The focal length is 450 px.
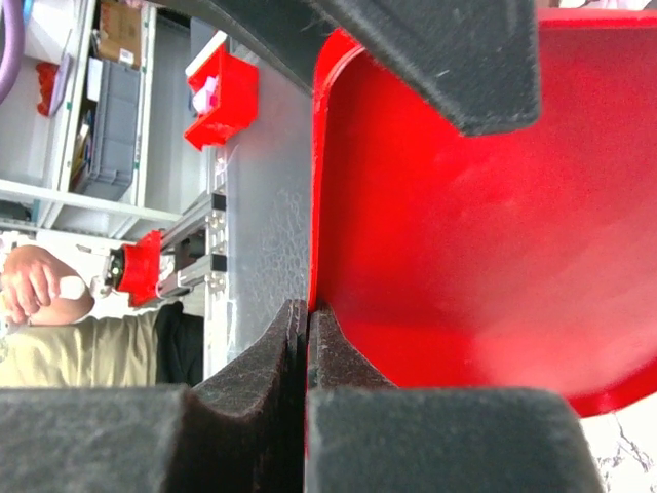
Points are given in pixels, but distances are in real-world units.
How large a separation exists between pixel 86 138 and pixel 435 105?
7.809 ft

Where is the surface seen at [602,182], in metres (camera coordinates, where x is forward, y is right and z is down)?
(0.121, 0.075, -0.018)

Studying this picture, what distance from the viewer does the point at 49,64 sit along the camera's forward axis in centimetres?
246.3

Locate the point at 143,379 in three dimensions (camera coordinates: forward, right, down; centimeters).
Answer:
(113.5, -47.6, 34.1)

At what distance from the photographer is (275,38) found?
0.353ft

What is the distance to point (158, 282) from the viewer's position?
1022mm

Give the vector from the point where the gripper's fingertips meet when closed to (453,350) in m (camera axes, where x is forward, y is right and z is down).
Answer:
(0.034, 0.057, 0.023)

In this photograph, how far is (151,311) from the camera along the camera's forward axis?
120.2 centimetres

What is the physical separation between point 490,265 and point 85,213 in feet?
7.736

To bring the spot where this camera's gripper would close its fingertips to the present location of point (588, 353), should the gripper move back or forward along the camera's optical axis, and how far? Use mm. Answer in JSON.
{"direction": "forward", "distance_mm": 61}

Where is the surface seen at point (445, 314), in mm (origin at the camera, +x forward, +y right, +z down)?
(161, 42, 25)

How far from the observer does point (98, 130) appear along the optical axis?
208.4cm

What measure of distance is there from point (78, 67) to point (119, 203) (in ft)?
2.434

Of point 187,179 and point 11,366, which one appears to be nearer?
point 11,366

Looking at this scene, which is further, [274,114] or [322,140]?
[274,114]

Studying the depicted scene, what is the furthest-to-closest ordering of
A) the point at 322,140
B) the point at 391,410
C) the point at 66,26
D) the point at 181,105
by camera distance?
the point at 181,105 > the point at 66,26 > the point at 322,140 > the point at 391,410

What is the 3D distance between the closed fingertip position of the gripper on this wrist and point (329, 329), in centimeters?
4.1

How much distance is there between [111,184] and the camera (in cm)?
210.8

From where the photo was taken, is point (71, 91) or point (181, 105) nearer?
point (71, 91)

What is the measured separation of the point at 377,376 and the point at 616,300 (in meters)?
0.141

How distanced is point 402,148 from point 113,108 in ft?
7.973

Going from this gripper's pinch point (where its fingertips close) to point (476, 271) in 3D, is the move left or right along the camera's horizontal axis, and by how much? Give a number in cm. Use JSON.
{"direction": "right", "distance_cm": 5.4}

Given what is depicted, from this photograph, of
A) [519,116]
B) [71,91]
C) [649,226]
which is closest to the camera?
[519,116]

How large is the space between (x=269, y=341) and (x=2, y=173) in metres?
2.630

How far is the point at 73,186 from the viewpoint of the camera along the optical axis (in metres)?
2.075

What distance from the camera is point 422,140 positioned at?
99mm

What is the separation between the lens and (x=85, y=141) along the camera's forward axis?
82.02 inches
